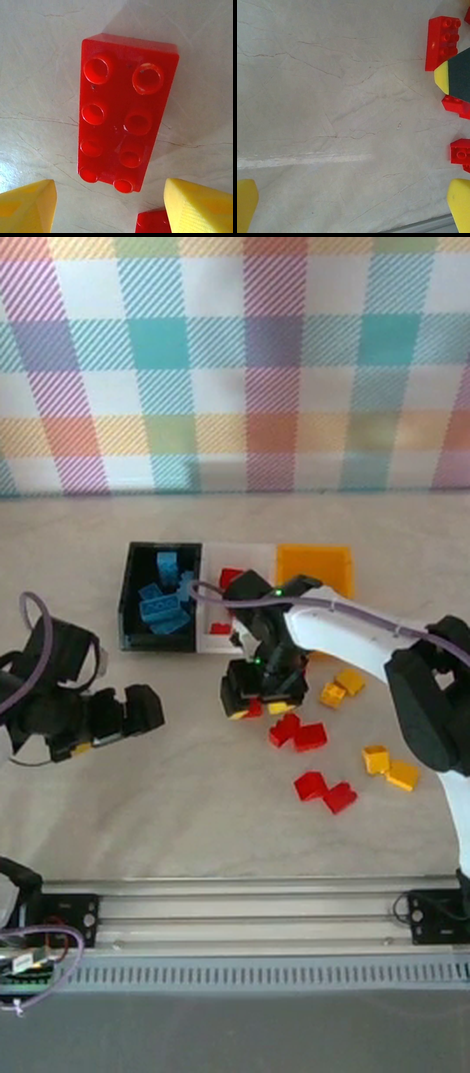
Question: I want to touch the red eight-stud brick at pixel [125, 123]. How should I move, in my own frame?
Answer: right: 5 mm; up: 40 mm; back: 8 mm

